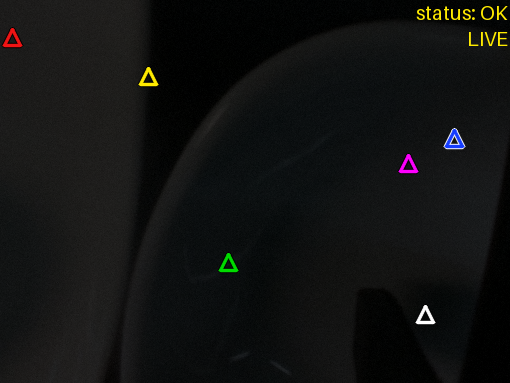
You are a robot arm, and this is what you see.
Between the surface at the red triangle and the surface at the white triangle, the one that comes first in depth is the surface at the red triangle.
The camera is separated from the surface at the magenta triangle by 11.2 cm.
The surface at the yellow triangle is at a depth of 10.7 cm.
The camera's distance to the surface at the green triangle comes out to 11.7 cm.
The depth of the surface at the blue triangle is 10.8 cm.
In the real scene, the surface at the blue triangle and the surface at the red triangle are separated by 9.9 cm, point to point.
